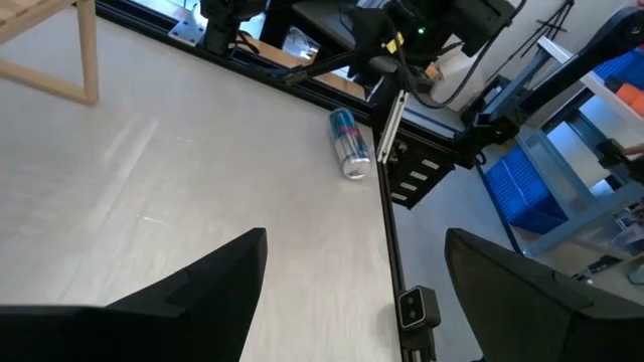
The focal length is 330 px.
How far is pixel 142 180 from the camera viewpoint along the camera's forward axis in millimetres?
402

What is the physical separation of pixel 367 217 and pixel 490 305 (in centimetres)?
45.9

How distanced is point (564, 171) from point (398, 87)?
7.137ft

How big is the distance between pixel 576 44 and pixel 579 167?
174.3 centimetres

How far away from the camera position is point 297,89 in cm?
67.5

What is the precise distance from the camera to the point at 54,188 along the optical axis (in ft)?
1.150

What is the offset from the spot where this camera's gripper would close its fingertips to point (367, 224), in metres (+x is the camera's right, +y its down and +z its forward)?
(0.059, 0.046, 0.417)

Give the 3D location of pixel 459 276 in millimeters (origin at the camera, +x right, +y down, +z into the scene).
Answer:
(39, 27, 95)

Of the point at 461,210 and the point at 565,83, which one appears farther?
the point at 461,210

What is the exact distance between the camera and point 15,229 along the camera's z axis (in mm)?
310

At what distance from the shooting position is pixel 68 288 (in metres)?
0.299

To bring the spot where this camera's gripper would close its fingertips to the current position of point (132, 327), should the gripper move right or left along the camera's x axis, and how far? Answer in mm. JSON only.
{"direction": "left", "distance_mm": 38}

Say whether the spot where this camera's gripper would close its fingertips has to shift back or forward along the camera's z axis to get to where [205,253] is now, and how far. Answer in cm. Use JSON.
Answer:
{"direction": "forward", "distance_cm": 26.8}

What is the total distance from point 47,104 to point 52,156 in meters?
0.092

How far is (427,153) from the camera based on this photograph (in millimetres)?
772

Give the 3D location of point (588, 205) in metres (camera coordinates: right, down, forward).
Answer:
(1.650, 0.134, 2.019)

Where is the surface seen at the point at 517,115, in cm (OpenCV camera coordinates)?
(39.0, -14.0, 65.5)

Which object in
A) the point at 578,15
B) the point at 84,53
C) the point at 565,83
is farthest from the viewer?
the point at 578,15

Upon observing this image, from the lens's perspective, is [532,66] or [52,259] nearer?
[52,259]

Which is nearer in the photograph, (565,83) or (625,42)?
(625,42)

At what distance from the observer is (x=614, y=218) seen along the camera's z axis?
1.857 m

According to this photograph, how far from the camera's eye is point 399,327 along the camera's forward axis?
1.398 ft

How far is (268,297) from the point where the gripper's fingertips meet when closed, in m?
0.300

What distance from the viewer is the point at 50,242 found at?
31.6 cm

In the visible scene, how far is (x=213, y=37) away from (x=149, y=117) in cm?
23.0

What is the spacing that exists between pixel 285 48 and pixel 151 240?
2.394 feet

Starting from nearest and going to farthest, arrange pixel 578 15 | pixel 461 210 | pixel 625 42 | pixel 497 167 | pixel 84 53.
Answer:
1. pixel 84 53
2. pixel 625 42
3. pixel 461 210
4. pixel 497 167
5. pixel 578 15
